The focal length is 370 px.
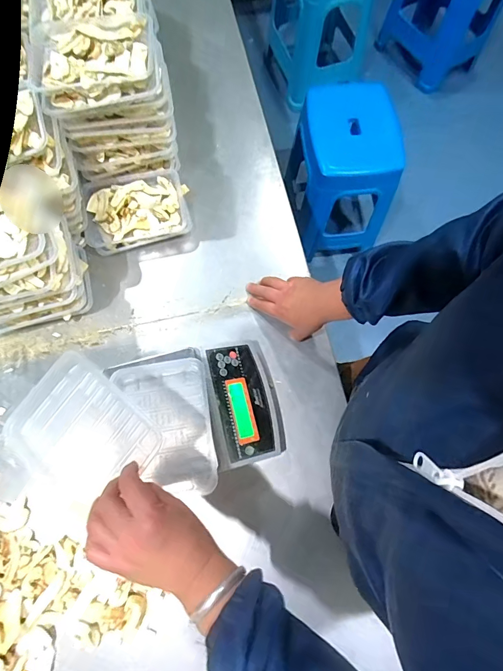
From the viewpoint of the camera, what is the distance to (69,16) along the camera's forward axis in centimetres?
60.2

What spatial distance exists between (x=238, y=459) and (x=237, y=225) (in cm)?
42.3

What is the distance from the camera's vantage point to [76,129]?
2.006 feet

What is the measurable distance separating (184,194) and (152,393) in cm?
39.0

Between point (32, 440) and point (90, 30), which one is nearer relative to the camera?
point (32, 440)

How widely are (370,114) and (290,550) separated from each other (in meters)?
1.198

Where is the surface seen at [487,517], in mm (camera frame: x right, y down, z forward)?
(98, 75, 154)

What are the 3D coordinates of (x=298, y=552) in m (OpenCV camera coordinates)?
(0.070, 0.325, 0.560)

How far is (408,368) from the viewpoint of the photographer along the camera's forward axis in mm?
258

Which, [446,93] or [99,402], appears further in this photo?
[446,93]

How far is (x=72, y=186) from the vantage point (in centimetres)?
63.0

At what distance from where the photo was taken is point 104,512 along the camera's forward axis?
36.7cm

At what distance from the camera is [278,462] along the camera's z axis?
1.947ft

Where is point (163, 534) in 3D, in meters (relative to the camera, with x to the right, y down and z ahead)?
(-0.085, 0.191, 0.358)

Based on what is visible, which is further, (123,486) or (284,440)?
(284,440)

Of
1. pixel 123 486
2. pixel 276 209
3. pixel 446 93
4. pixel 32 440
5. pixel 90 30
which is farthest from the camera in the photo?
pixel 446 93

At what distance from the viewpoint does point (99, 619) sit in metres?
0.527

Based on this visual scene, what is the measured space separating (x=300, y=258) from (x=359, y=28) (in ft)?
5.189

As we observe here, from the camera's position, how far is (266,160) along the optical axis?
0.761 meters

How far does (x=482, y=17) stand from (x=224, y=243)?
176.3 cm

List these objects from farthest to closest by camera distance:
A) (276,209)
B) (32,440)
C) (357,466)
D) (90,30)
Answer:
(276,209), (90,30), (32,440), (357,466)

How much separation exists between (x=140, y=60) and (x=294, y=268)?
0.398m

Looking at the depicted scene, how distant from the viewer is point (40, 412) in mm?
471
